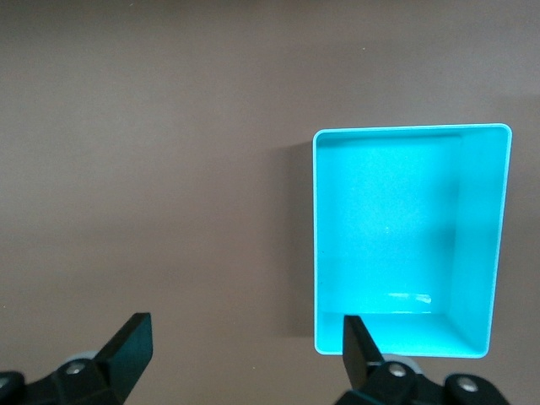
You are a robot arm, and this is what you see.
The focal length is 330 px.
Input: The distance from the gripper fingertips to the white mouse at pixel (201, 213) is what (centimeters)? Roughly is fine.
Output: Not found.
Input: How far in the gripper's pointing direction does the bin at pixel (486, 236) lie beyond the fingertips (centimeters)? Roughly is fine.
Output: 27 centimetres.
